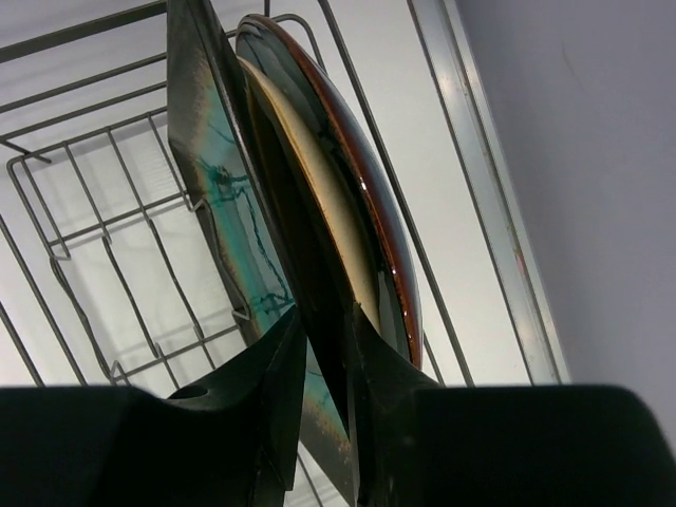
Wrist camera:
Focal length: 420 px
the teal plate located at [217, 180] z-depth: 24 cm
pixel [652, 245] range from camera: 27 cm
pixel [283, 70] distance to camera: 14 cm
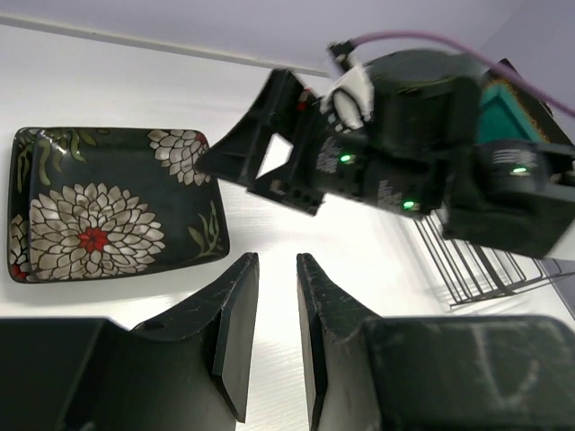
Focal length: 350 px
pixel [85, 252] z-depth: 35 cm
pixel [255, 31] range from camera: 65 cm
pixel [184, 398] distance to camera: 6 cm
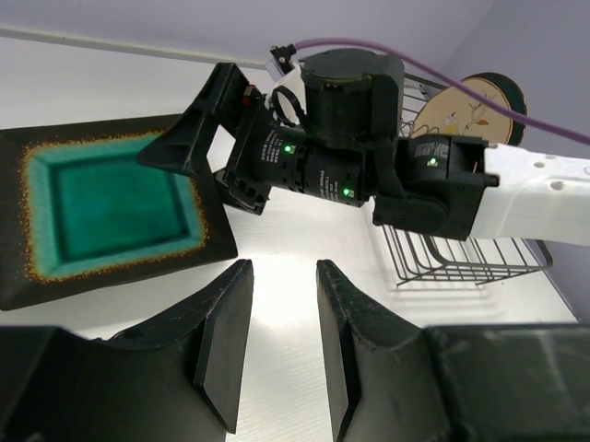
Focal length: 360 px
the square dark-rimmed teal-centred plate located at [101, 216] z-depth: 36 cm
the round tan-faced plate located at [461, 103] range from camera: 63 cm
pixel [486, 30] distance to camera: 81 cm
